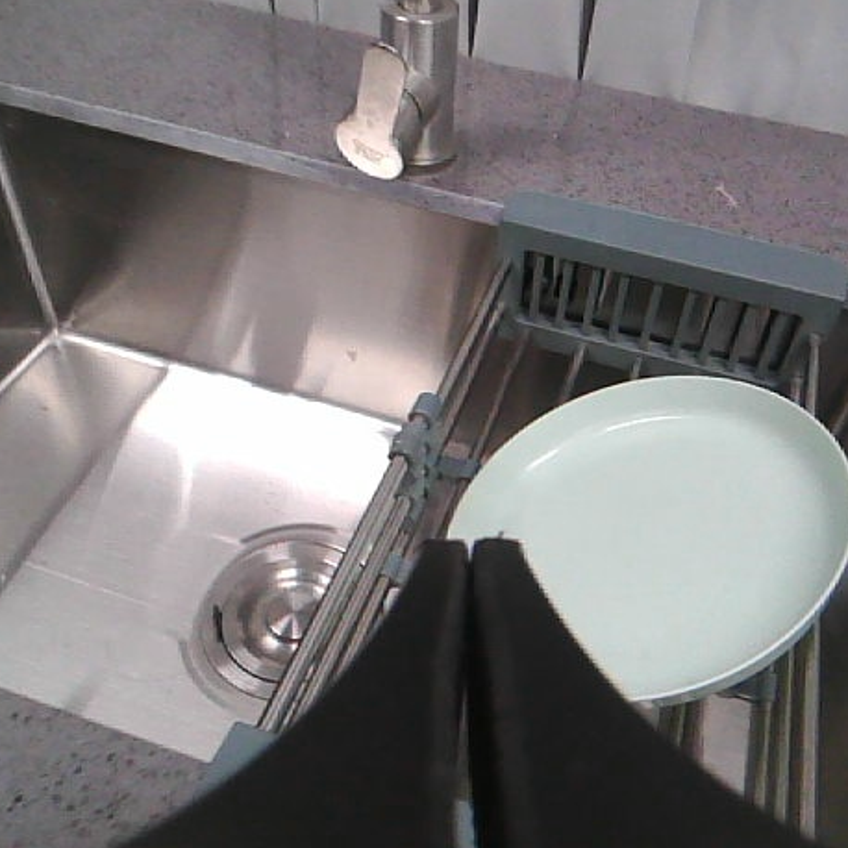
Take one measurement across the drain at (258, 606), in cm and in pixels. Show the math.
Physical span ≈ 10.8 cm
Edge pixels: (222, 679), (298, 526)
Apparent span = √((298 − 222)² + (679 − 526)²) = 171 px
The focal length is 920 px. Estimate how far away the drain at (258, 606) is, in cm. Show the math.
Depth = focal length × physical span / apparent span = 920 × 10.8 / 171 = 58.1 cm
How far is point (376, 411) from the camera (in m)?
0.669
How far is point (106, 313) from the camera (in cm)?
69.4
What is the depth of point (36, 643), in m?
0.544
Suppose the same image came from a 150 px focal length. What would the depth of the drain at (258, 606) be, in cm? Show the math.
Depth = focal length × physical span / apparent span = 150 × 10.8 / 171 = 9.5 cm
